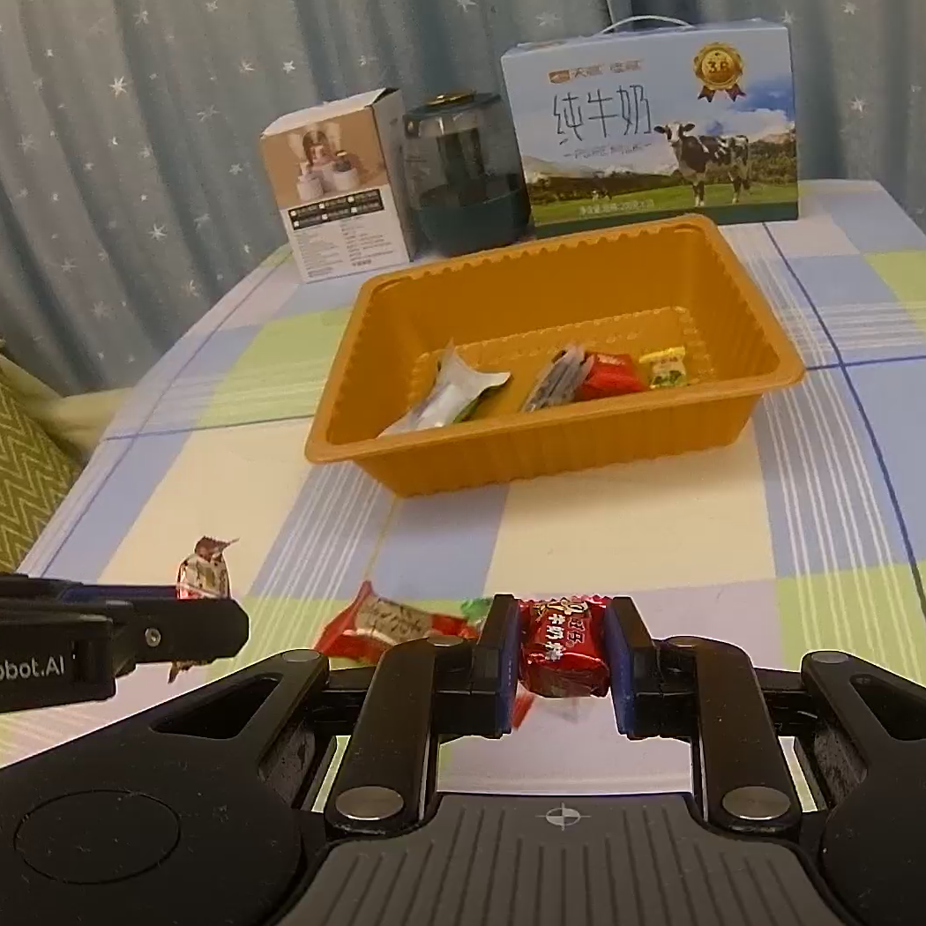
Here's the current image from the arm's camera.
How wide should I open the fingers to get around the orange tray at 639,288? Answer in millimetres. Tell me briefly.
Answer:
Best guess: 271 millimetres.
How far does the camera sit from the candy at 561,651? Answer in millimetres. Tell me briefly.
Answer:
Roughly 122 millimetres from the viewpoint.
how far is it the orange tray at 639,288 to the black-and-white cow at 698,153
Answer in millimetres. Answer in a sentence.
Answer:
That's roughly 203 millimetres.
